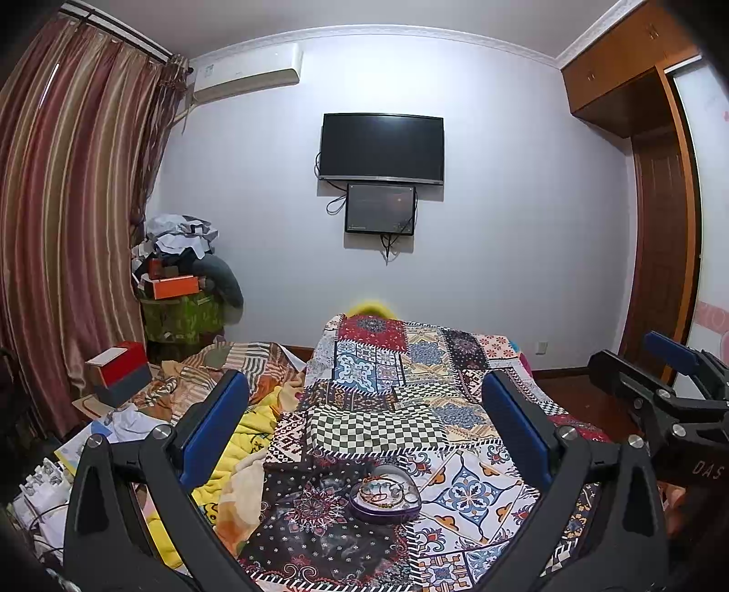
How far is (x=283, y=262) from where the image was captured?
1719 millimetres

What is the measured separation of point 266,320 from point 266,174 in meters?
0.968

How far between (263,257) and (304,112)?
0.996 meters

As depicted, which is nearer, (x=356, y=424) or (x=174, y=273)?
(x=356, y=424)

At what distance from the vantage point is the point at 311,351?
45.54 inches

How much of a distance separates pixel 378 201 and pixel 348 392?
1.152 meters

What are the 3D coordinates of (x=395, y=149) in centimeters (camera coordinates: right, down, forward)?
(17.2, -84.4, 148.0)

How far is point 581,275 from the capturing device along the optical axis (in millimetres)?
1599

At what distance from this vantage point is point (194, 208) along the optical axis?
1.667 m

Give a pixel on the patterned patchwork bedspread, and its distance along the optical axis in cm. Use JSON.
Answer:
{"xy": [464, 492], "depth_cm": 33.9}

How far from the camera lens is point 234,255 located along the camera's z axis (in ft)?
5.644

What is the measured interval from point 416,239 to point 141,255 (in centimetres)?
180.3

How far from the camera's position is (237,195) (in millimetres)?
1642

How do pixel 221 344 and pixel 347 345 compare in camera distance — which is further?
pixel 221 344

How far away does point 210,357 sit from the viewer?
108.4 centimetres

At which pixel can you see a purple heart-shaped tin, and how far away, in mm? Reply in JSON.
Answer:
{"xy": [384, 499], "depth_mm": 315}

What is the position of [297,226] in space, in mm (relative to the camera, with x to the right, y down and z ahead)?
(-421, -414, 1667)

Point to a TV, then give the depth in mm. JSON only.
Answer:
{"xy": [382, 148], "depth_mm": 1484}

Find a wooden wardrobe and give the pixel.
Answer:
(656, 181)

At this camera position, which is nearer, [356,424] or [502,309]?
[356,424]

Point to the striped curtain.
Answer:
(68, 228)

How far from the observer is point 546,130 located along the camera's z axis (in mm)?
1417
